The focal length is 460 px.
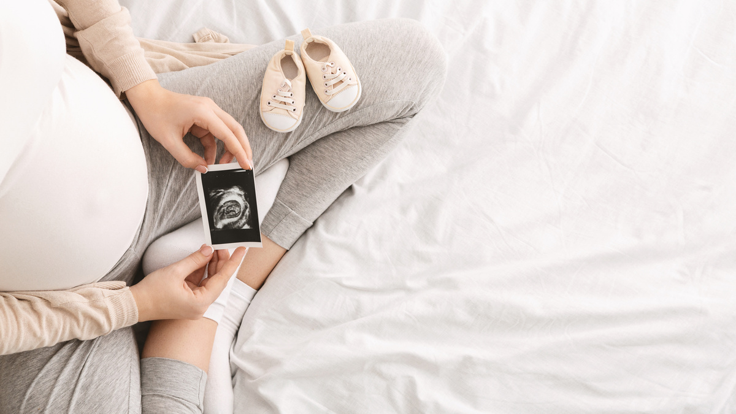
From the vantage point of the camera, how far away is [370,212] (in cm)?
98

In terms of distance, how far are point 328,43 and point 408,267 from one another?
462 millimetres

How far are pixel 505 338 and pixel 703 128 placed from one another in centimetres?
64

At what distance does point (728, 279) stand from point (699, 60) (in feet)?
1.67

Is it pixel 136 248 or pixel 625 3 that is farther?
pixel 625 3

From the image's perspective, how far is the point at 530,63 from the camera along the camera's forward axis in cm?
110

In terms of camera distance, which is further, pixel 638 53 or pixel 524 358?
pixel 638 53

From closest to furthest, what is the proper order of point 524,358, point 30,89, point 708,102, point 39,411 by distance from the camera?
1. point 30,89
2. point 39,411
3. point 524,358
4. point 708,102

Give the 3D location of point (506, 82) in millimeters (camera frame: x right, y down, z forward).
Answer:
(323, -290, 1083)

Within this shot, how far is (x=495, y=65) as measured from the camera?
110 centimetres

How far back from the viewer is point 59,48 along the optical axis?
57 cm

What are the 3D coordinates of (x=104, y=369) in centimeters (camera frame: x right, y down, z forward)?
(-43, 26, 75)

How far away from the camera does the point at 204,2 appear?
3.74 feet

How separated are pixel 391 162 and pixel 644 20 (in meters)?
0.69

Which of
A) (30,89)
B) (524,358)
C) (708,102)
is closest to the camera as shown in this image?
(30,89)

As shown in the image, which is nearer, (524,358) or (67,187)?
(67,187)

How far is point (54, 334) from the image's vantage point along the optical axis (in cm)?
68

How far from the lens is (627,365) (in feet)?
2.68

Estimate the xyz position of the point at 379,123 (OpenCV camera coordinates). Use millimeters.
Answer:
(23, -171, 949)

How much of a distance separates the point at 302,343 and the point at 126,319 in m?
0.30

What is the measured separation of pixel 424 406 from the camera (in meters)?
0.80

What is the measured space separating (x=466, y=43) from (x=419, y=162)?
1.09 feet

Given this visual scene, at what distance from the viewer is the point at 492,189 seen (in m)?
0.99
